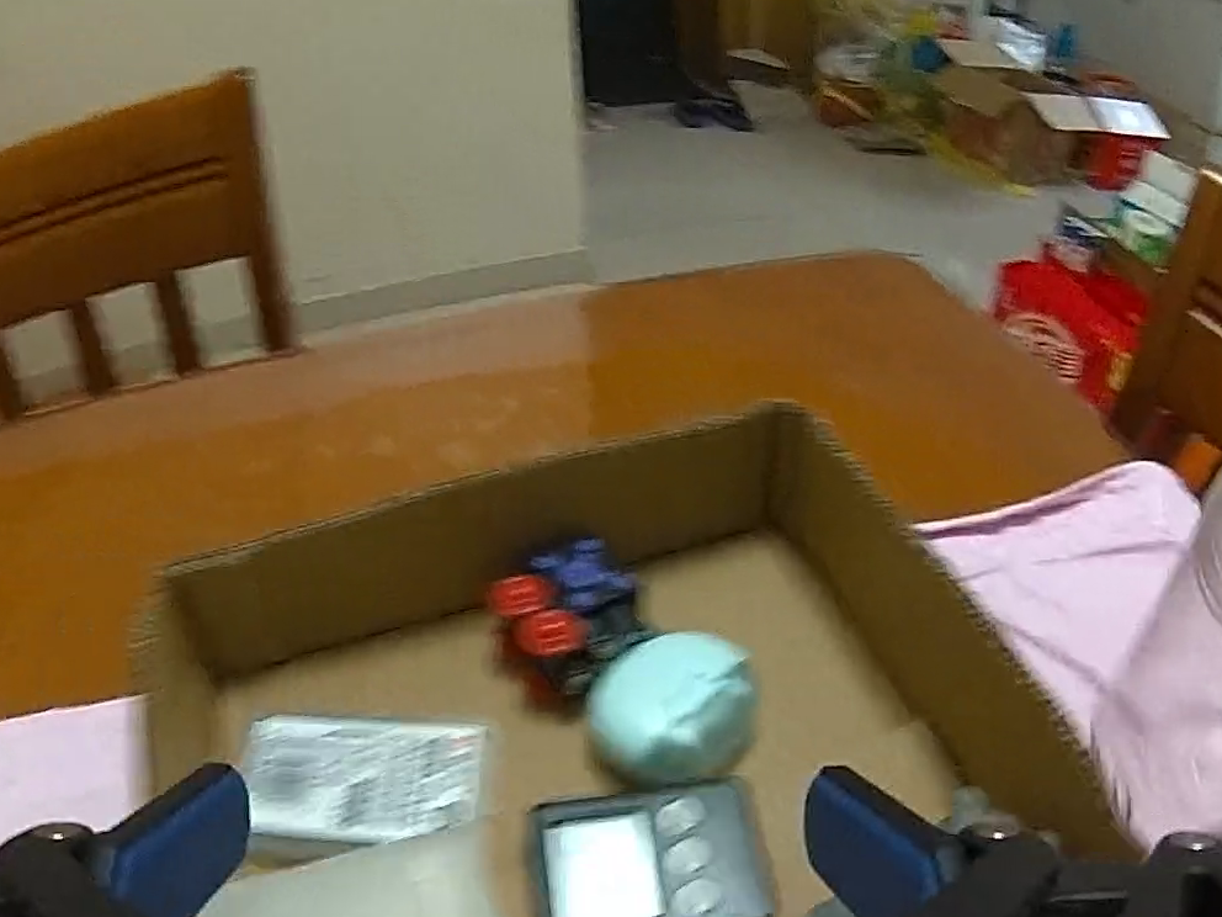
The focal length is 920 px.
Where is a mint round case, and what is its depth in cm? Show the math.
Pixel: (671, 724)
Edges: (585, 724), (758, 694)
Apparent size = √((758 − 585)² + (724 − 694)²) = 176 px
True size ≈ 5.9 cm
Depth = focal length × true size / apparent size = 920 × 5.9 / 176 = 30.8 cm
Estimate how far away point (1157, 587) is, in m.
0.353
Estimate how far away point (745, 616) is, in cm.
35.1
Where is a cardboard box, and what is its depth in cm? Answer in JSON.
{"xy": [860, 520], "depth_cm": 31.9}
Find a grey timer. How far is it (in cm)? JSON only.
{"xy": [644, 872], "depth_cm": 26.3}
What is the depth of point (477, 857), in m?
0.235
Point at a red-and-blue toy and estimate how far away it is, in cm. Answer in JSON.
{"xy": [570, 613], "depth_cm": 32.5}
